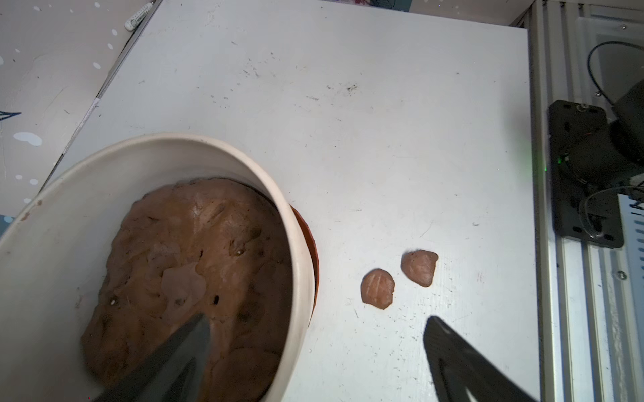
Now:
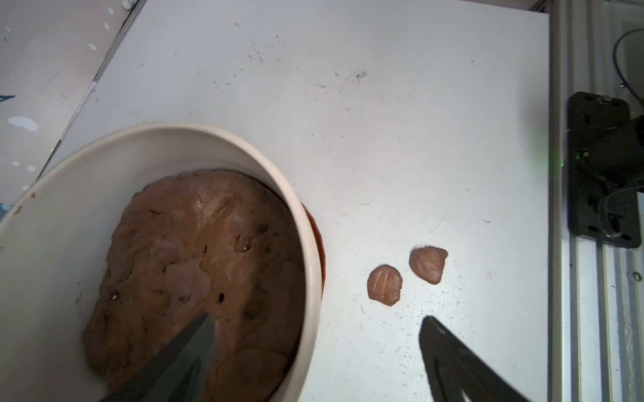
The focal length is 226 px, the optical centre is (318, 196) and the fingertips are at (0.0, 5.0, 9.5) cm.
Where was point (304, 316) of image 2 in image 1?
[291, 311]
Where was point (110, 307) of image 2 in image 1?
[108, 312]
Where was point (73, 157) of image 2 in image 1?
[77, 167]
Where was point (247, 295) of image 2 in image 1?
[241, 297]
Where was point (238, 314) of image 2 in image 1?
[232, 316]
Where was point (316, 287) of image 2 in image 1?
[303, 283]
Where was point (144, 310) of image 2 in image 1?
[141, 314]
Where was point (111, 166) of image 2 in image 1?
[113, 176]
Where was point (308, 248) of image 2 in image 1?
[295, 246]
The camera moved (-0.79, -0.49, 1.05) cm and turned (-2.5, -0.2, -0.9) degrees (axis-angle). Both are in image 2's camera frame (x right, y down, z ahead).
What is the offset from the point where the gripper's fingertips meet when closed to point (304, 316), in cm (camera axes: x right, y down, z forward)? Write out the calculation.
In image 1: (291, 311)
Lens distortion: small
With the camera's turn undone = (291, 311) rotated by (2.5, 0.2, 0.9) degrees = (291, 298)
Disparity in y = 298 - 316 = -18 px
Pixels from centre = 298 - 196 = 102 px
Depth = (focal length · move down - pixels from centre · move ahead) / disparity = (226 · (-0.49) - 102 · 1.05) / (-18) = (-110.74 - 107.1) / (-18) = -217.84 / (-18) = 12.1 cm
Right of the camera ≈ -0.7 cm
Down from the camera ≈ 6.0 cm
Offset = (right, down, depth) - fingertips = (-0.7, 6.0, 12.1) - (0.0, 5.0, 9.5) = (-0.7, 1.0, 2.6) cm
Between the fingers? no
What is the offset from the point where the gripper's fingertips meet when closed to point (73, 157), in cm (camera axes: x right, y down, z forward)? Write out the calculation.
In image 1: (77, 167)
Lens distortion: small
With the camera's turn undone = (77, 167) rotated by (2.5, 0.2, 0.9) degrees = (78, 153)
Disparity in x = 78 - 73 = 5 px, too small to triangulate
Estimated depth ≈ 14.5 cm
Right of the camera ≈ -15.7 cm
Down from the camera ≈ -2.3 cm
Offset = (right, down, depth) - fingertips = (-15.7, -2.3, 14.5) - (0.0, 5.0, 9.5) = (-15.7, -7.3, 5.0) cm
Between the fingers? no
